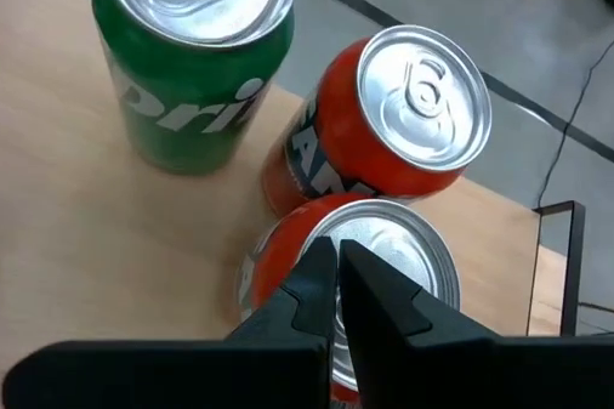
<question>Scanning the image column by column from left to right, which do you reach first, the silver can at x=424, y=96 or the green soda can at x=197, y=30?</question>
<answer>the green soda can</answer>
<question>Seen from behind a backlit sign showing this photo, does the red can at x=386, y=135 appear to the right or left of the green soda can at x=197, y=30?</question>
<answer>left</answer>
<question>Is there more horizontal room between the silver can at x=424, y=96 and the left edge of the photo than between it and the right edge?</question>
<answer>yes</answer>
